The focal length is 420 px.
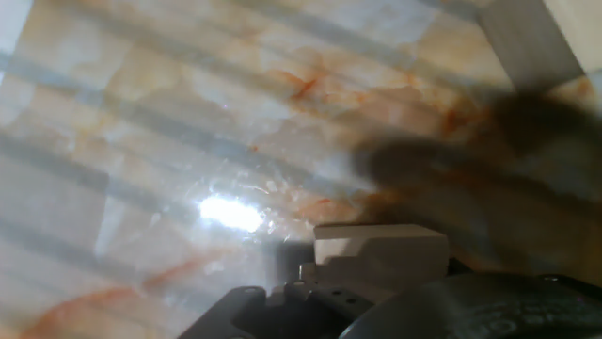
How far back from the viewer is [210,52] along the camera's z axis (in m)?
0.261

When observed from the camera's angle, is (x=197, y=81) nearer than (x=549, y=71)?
No

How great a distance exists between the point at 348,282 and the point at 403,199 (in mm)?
99

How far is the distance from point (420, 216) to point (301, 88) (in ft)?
0.353

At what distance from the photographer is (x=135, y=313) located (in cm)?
25.2

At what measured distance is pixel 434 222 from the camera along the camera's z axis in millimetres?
261

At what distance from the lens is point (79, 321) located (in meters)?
0.250

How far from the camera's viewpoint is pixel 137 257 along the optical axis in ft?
0.832

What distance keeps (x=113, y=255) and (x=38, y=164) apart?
70 millimetres

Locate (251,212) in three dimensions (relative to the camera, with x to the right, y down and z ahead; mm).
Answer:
(-34, 25, 258)

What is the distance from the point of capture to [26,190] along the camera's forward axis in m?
0.253

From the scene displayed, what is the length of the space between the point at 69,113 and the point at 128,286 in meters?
0.109

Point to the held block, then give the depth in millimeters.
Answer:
[382,250], 176 millimeters

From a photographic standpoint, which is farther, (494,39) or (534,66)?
(494,39)

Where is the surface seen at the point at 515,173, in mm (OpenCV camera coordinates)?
(129, 1, 265)

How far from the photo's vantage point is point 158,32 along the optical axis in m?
0.260

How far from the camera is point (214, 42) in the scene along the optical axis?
26.1 cm
